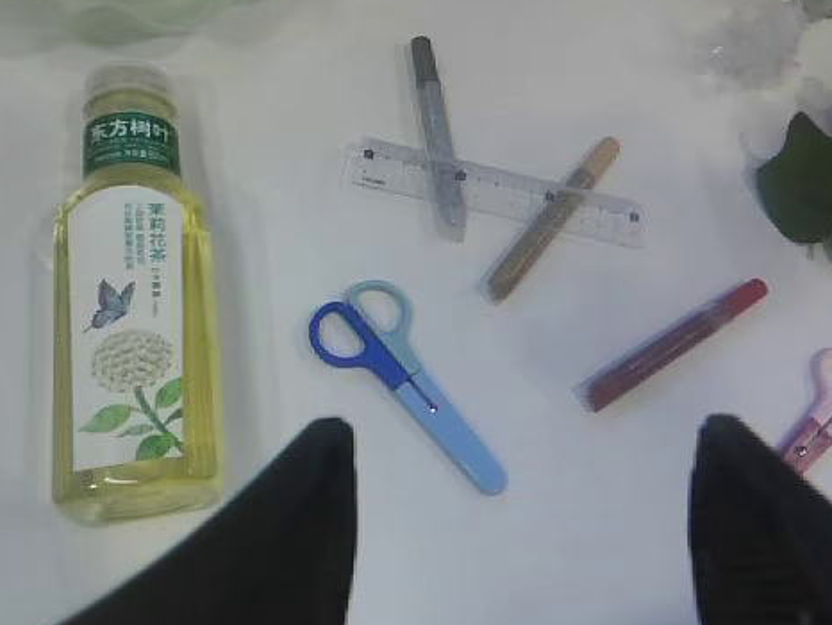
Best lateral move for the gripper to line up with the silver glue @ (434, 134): left.
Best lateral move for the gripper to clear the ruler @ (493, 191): right.
